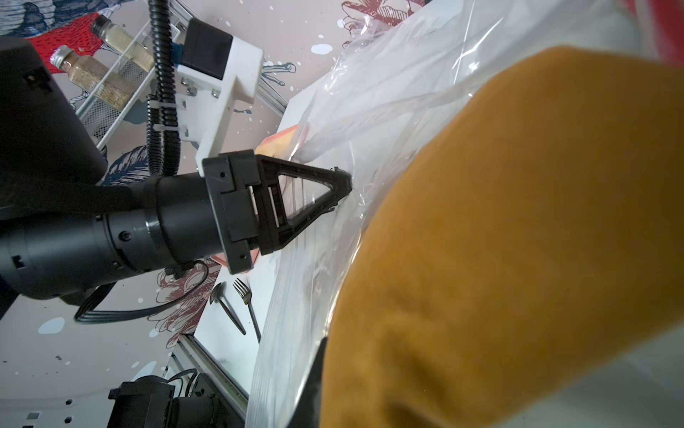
- Estimate the distance from the camera to pixel (301, 48).
A) 687 millimeters
B) 471 millimeters
- A) 687 millimeters
- How far from the camera would you say pixel (234, 158) is?
A) 87 millimeters
B) 342 millimeters
C) 137 millimeters
D) 217 millimeters
- C) 137 millimeters
- What's the camera's distance to pixel (139, 132)?
A) 606 millimeters
B) 347 millimeters
C) 199 millimeters
- A) 606 millimeters
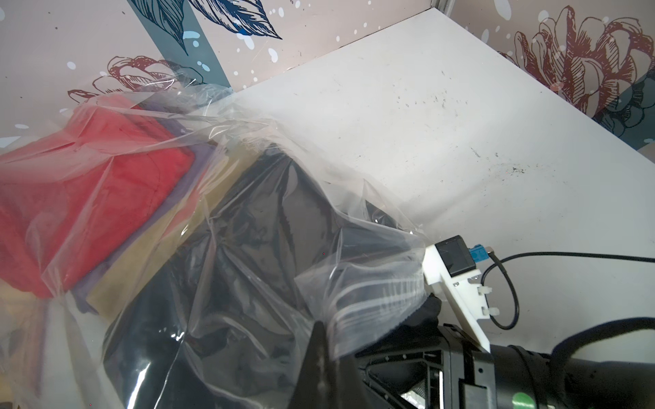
- Estimate the distance from the camera to pixel (264, 50).
A) 323 millimeters
B) 502 millimeters
C) 780 millimeters
D) 207 millimeters
- B) 502 millimeters
- How far from the camera would you say pixel (72, 100) is?
A) 403 millimeters
B) 110 millimeters
C) 773 millimeters
D) 210 millimeters
- A) 403 millimeters
- What's the camera's distance to pixel (522, 85)?
A) 106 millimeters
B) 219 millimeters
C) 453 millimeters
D) 935 millimeters
- C) 453 millimeters
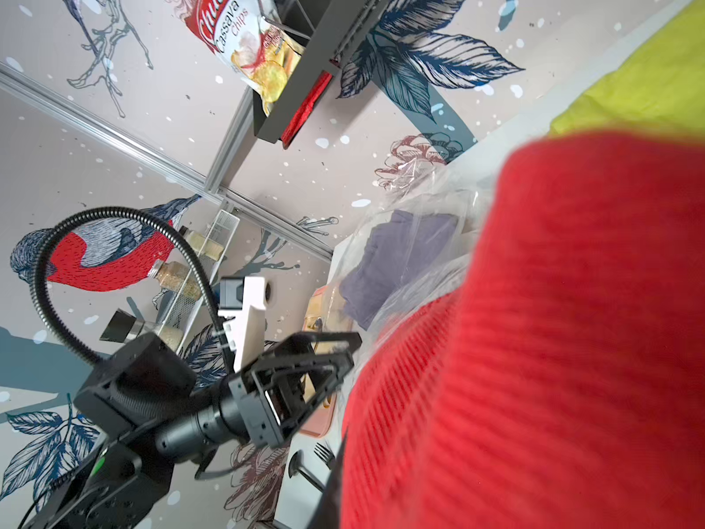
- Estimate the distance from the camera to pixel (167, 40).
A) 301 millimeters
B) 634 millimeters
C) 1332 millimeters
D) 143 millimeters
- B) 634 millimeters
- How far from the camera would you say pixel (385, 151) is?
A) 376 millimeters
B) 748 millimeters
- B) 748 millimeters
- What's the camera's distance to pixel (465, 39)?
A) 277 millimeters
B) 146 millimeters
C) 527 millimeters
D) 77 millimeters
- C) 527 millimeters
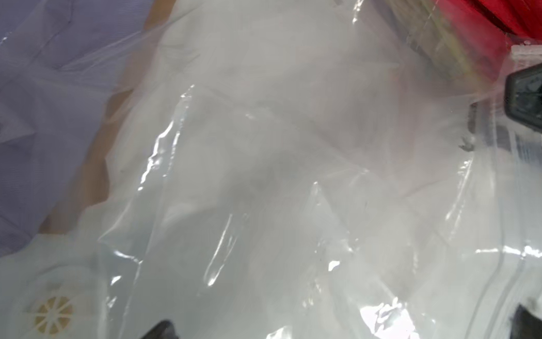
- Estimate the distance from the camera to the vacuum bag at (282, 155).
A) 589 millimeters
B) 311 millimeters
- B) 311 millimeters
- How far from the camera would you say pixel (102, 286) is?
A) 270 millimeters
B) 1125 millimeters
C) 2295 millimeters
D) 552 millimeters
- A) 270 millimeters
- What's the camera's distance to pixel (102, 246)?
A) 279 millimeters
B) 449 millimeters
- A) 279 millimeters
